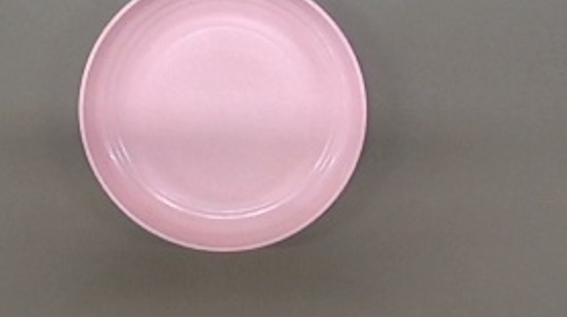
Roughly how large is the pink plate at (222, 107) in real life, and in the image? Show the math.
True size ≈ 19.5 cm
Edge pixels: (122, 10), (322, 209)
Apparent size = √((322 − 122)² + (209 − 10)²) = 282 px
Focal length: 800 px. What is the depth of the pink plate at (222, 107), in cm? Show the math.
Depth = focal length × true size / apparent size = 800 × 19.5 / 282 = 55.3 cm
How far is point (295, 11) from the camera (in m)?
0.537
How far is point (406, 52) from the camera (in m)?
0.559
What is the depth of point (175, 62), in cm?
55.9
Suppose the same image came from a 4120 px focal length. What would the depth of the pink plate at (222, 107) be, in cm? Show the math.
Depth = focal length × true size / apparent size = 4120 × 19.5 / 282 = 284.9 cm
